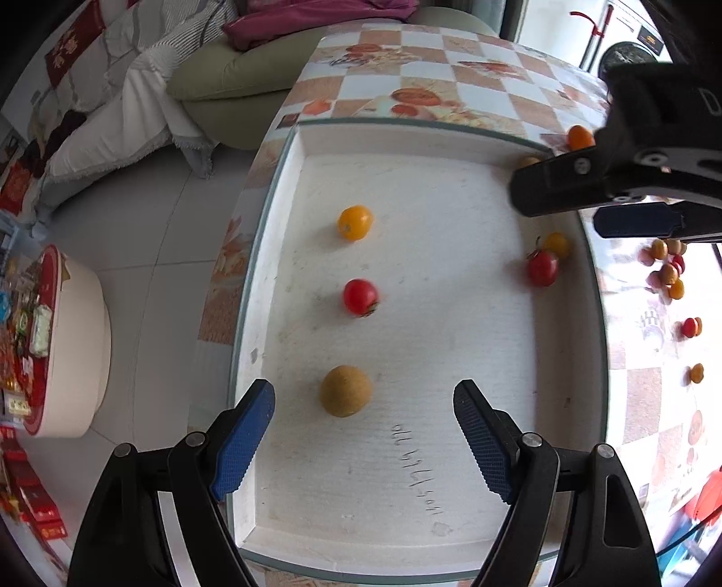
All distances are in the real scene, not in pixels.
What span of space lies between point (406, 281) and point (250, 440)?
0.12 metres

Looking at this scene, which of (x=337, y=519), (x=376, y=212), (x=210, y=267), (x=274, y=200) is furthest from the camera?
(x=210, y=267)

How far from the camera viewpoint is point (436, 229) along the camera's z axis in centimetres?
17.5

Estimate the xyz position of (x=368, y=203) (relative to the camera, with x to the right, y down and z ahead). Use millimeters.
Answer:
(4, -73, 185)

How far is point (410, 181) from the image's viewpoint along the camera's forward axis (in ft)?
0.62

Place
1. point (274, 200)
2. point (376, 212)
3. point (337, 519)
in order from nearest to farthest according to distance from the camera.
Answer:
point (337, 519), point (274, 200), point (376, 212)

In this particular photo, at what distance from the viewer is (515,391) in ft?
0.47

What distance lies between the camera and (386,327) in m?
0.16

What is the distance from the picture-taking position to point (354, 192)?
18.8 cm

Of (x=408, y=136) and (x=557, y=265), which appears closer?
(x=557, y=265)

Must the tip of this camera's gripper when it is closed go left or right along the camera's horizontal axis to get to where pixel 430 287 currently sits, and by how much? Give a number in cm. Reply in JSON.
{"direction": "right", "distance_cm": 4.1}

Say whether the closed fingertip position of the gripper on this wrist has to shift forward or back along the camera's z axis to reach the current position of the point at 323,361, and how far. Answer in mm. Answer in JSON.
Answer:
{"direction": "forward", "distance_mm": 25}

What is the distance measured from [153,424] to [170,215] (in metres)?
0.82

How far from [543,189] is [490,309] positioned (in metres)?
0.10

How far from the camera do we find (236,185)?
2.981 ft

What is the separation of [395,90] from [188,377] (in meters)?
0.89

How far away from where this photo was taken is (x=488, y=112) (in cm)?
21.7

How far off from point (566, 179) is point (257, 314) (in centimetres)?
15.8

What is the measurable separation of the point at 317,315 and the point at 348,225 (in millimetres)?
57

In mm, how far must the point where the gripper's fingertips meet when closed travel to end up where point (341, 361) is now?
28

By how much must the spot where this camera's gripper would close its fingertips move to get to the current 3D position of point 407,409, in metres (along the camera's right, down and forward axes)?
(0.024, 0.021, 0.014)

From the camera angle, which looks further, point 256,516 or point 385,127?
point 385,127

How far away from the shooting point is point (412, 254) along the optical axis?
171mm

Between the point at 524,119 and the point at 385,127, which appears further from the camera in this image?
the point at 524,119

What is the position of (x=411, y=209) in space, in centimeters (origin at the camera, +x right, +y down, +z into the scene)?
(3.3, -6.8, 18.1)

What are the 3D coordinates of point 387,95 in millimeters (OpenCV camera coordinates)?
(25, -220, 228)

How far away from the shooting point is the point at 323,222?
183 mm
